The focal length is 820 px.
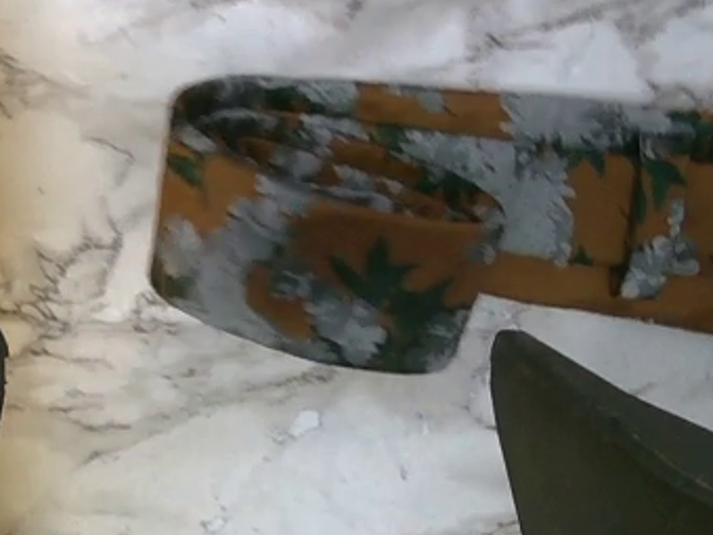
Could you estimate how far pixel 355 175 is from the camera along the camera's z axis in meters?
0.234

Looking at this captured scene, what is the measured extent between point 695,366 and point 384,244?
4.96 inches

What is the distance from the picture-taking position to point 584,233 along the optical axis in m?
0.243

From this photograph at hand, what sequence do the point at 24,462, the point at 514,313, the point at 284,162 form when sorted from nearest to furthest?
1. the point at 284,162
2. the point at 514,313
3. the point at 24,462

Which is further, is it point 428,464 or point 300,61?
point 428,464

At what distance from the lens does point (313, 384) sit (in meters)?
0.277

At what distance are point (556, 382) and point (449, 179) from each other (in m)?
0.126

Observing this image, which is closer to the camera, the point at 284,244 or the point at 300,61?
the point at 284,244

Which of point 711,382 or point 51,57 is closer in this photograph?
point 51,57

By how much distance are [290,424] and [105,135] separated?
0.114 m

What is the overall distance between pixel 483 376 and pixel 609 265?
0.181 feet

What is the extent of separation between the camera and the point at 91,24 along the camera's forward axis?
0.795 feet

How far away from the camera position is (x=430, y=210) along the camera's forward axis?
9.08 inches

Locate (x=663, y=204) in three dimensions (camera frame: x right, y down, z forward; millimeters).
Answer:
(85, -18, 235)

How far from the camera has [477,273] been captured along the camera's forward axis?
8.41 inches

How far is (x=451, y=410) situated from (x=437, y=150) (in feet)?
0.293

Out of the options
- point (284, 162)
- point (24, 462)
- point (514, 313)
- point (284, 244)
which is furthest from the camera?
point (24, 462)

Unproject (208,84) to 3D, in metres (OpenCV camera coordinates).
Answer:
(-0.042, -0.052, 0.230)

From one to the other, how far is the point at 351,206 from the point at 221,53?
8.0 cm

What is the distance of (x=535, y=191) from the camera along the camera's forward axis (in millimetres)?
241

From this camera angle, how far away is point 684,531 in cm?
8.2

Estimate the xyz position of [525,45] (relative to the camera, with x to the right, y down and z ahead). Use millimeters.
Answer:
(48, -64, 240)

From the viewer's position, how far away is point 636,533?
0.092 meters
